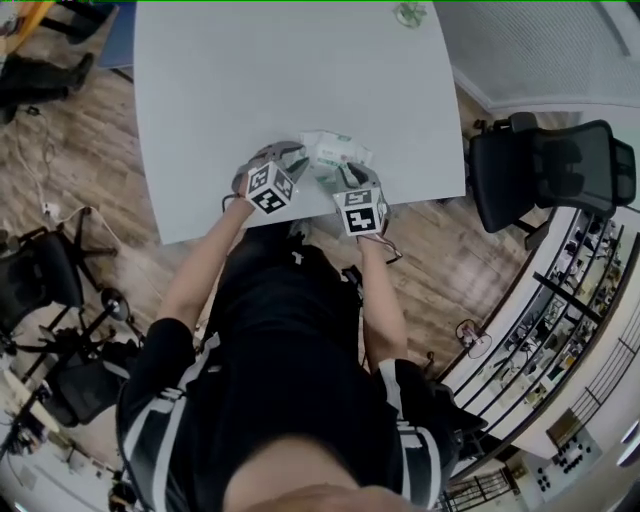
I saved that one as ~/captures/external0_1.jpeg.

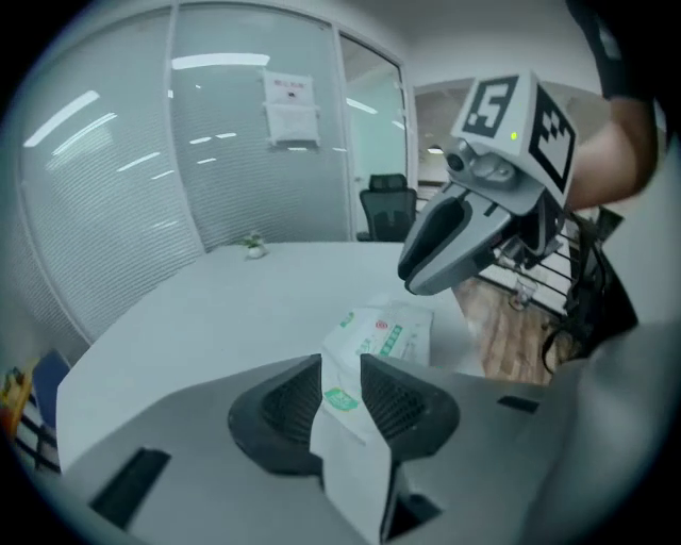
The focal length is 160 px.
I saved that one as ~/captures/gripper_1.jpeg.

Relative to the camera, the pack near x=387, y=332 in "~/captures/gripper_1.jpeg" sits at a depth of 21 centimeters.
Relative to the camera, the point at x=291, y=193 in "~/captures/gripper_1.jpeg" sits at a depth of 94 centimeters.
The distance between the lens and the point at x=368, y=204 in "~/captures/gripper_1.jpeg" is 136 centimeters.
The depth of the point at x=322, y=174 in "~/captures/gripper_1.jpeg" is 103 centimeters.
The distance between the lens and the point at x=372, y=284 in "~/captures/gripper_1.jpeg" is 37 centimeters.
